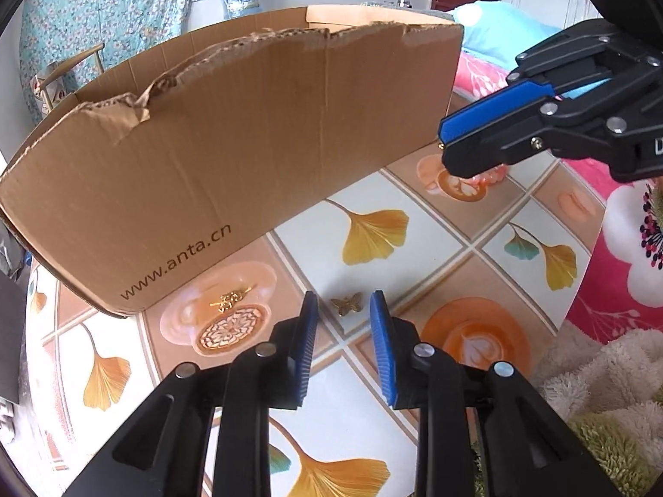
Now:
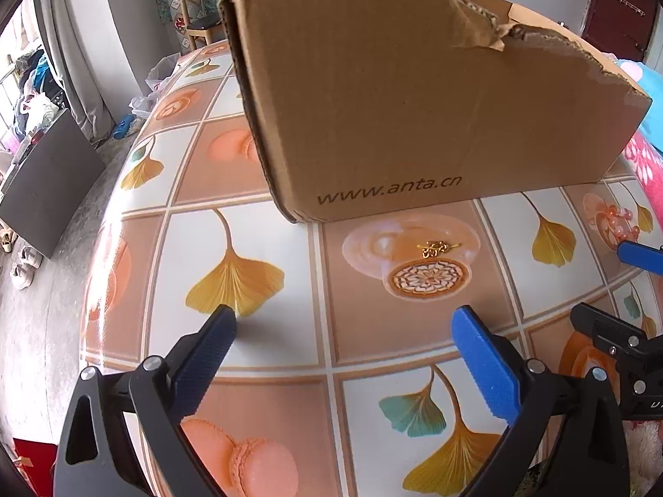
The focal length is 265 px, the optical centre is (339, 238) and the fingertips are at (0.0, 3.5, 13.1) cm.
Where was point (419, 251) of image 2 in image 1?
[216, 308]
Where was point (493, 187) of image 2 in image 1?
[283, 212]
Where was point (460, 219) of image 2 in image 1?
[254, 259]
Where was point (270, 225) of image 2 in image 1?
[114, 325]
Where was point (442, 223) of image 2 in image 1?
[236, 272]
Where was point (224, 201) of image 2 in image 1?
[84, 315]
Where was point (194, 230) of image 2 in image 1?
[74, 344]
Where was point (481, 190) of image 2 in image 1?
[270, 221]
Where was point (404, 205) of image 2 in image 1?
[198, 270]
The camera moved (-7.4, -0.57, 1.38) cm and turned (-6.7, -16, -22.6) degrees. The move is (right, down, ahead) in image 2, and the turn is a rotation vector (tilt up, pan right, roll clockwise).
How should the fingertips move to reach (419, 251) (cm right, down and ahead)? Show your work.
In image 1: (216, 308)
Lens distortion: too large to triangulate
Estimated depth: about 12.9 cm
Right of the camera = (x - centre x) * depth / focal length = (419 - 339) * 12.9 / 265 = 3.9 cm
Down from the camera = (y - centre y) * depth / focal length = (251 - 238) * 12.9 / 265 = 0.6 cm
From the fingertips = (right, down, depth) - fingertips = (3.9, 0.6, 12.9) - (0.0, 3.5, 13.1) = (3.9, -2.9, -0.2) cm
Is that point where the fingertips would close? no
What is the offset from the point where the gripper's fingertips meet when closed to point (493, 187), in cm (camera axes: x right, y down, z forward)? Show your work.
In image 1: (283, 212)
Lens distortion: too large to triangulate
Estimated depth: about 13.8 cm
Right of the camera: about 9.2 cm
Down from the camera: about -3.0 cm
From the fingertips = (right, down, depth) - fingertips = (9.2, -3.0, 13.8) - (0.0, 3.5, 13.1) = (9.2, -6.5, 0.7) cm
Is that point where the fingertips would close? no
